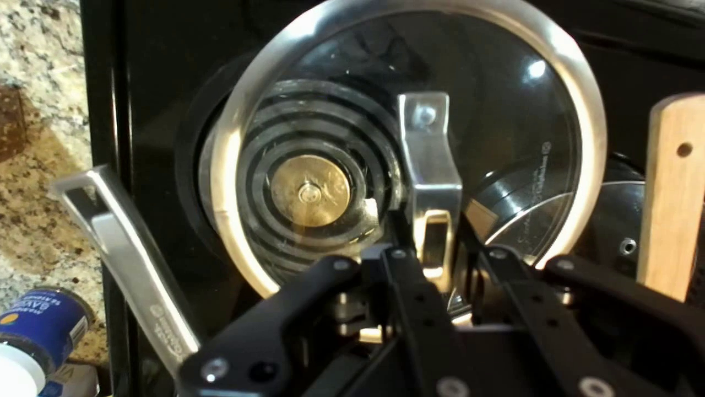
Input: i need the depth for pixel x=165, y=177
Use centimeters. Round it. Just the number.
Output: 28
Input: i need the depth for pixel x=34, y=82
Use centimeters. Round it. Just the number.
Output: 30
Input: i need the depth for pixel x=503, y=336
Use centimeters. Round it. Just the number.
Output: 9
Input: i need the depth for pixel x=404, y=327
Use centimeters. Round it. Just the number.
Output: 9
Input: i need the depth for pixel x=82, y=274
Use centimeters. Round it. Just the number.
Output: 38
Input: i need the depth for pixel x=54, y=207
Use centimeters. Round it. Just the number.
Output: 34
